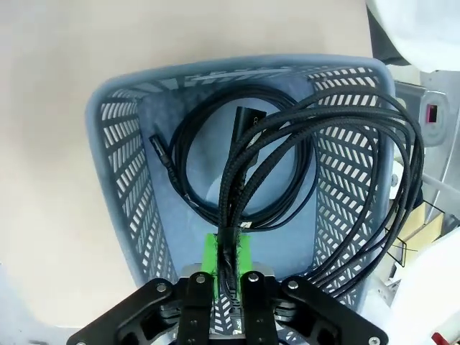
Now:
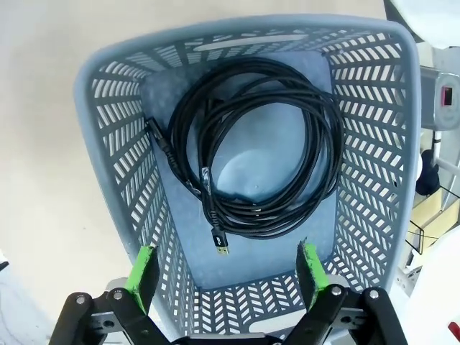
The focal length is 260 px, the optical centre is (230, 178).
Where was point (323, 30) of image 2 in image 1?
[307, 66]
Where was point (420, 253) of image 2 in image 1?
[403, 265]
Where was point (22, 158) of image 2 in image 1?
[21, 165]
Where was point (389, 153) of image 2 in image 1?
[365, 174]
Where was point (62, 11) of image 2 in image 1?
[65, 27]
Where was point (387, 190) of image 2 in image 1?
[362, 207]
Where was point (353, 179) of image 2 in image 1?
[332, 196]
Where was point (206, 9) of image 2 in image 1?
[202, 34]
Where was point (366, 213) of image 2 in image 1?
[343, 228]
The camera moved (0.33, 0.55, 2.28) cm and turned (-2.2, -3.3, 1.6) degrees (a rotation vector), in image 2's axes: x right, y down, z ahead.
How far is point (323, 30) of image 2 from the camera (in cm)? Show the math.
Same point in image 1: (307, 66)
Lens distortion: too large to triangulate
Depth ≈ 13.9 cm
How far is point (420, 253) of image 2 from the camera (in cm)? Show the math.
Same point in image 1: (403, 265)
Lens distortion: too large to triangulate
Depth ≈ 132.4 cm
